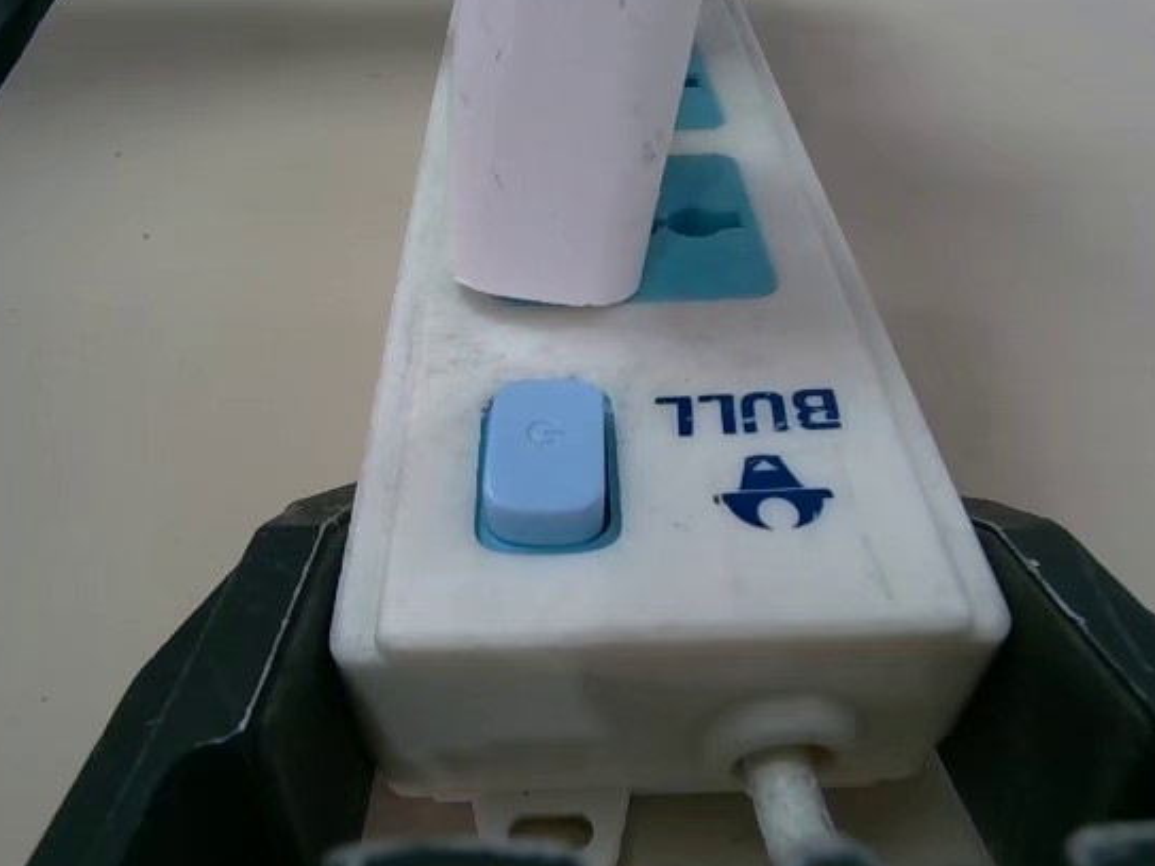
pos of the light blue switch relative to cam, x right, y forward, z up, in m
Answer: -0.002, 0.076, 0.000
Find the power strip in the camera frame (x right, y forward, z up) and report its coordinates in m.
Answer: 0.017, 0.068, -0.013
